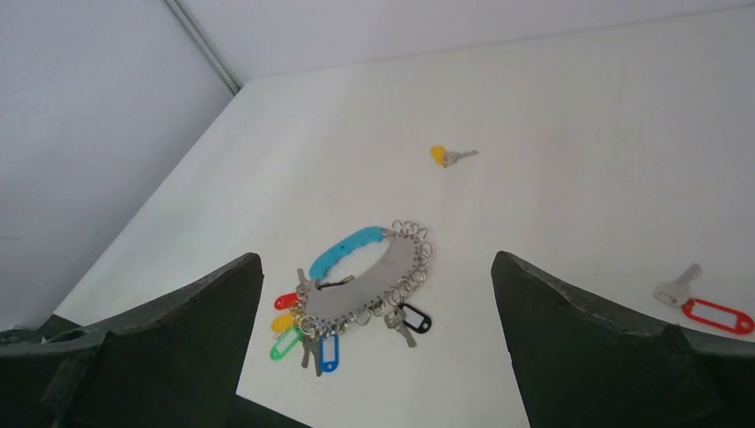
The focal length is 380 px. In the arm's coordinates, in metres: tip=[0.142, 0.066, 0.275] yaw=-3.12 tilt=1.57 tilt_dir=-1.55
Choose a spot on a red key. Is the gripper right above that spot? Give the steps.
Red key: at (713, 314)
Going straight down, the gripper lands at: (484, 410)
Offset right in the image ~ 0.207 m
Offset up in the image ~ 0.057 m
Image right, in the arm's axes = (cos(yaw), sin(yaw)) = (cos(-3.12), sin(-3.12)) = (-1.000, -0.022)
Image up, in the arm's axes = (-sin(yaw), cos(yaw)) = (0.022, -1.000)
Move = offset right * image right + offset up * image up = 0.207 * (-1.000, -0.022) + 0.057 * (0.022, -1.000) = (-0.206, -0.062) m
Goal = tip + move = (0.142, 0.066) + (-0.206, -0.062) = (-0.064, 0.004) m
Distance to move = sqrt((-0.206)**2 + (-0.062)**2) = 0.215 m
Lined up (within 0.02 m)? 0.215 >= 0.02, so no
